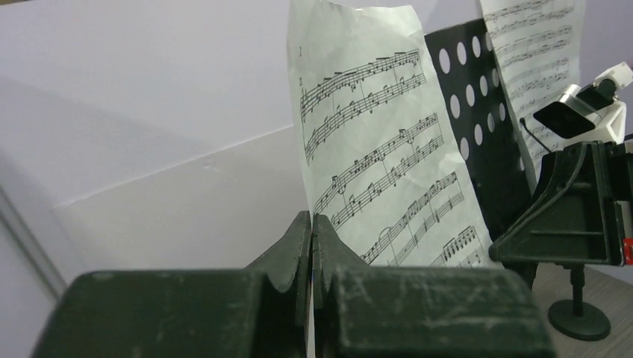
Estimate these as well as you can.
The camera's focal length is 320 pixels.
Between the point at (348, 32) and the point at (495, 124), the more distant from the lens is the point at (495, 124).
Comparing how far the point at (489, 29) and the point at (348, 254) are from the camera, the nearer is the point at (348, 254).
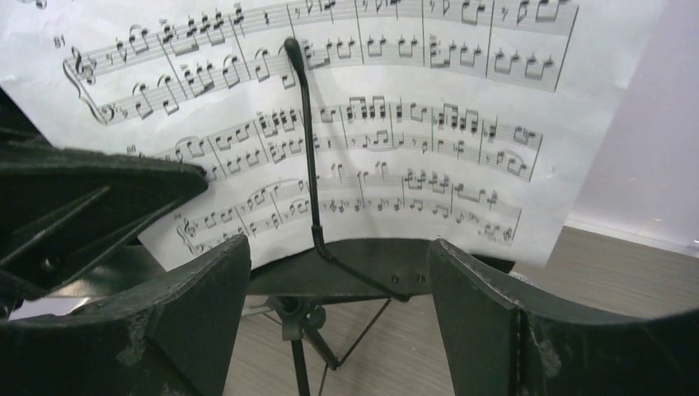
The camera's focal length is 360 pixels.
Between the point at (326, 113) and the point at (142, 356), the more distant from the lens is the point at (326, 113).
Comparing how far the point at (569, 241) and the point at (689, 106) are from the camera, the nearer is the point at (689, 106).
